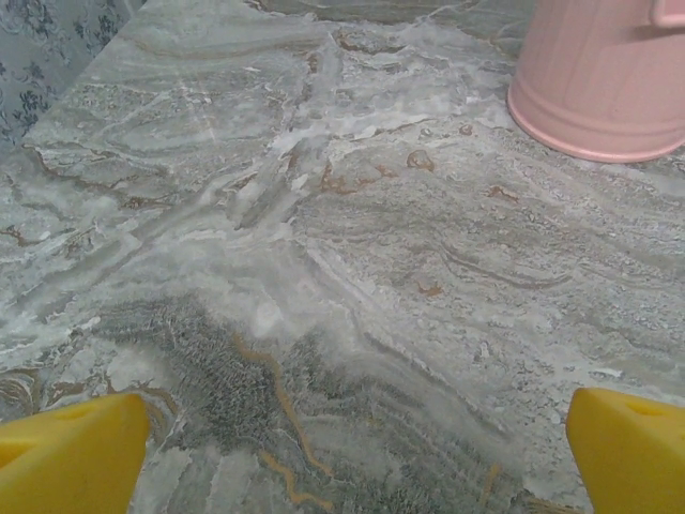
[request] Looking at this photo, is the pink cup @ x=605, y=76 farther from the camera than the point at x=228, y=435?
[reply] Yes
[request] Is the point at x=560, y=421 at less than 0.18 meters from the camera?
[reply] Yes
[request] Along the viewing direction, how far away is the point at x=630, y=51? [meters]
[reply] ~0.16 meters
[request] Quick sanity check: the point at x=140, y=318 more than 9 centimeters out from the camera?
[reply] Yes
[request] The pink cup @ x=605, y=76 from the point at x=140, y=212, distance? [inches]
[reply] ~9 inches
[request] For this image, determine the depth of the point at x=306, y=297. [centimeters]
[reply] ~17 centimeters
